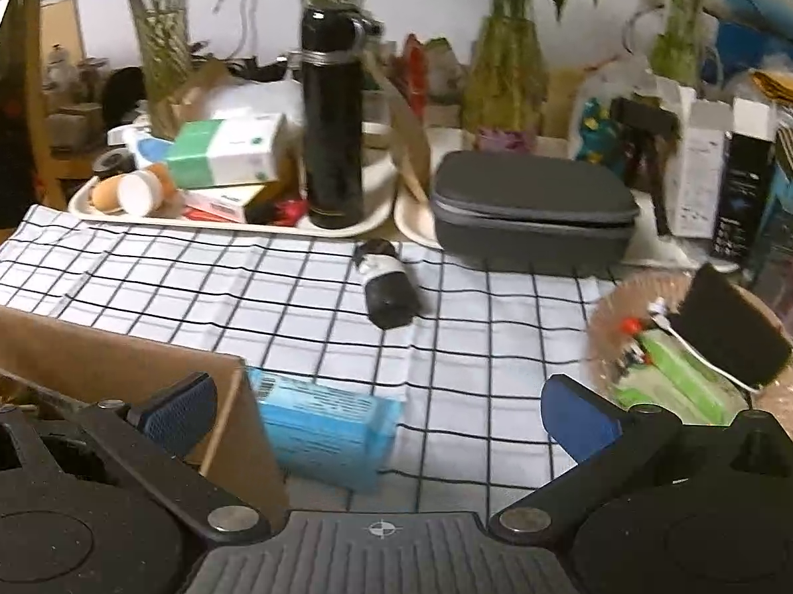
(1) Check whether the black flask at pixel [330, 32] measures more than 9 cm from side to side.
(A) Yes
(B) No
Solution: B
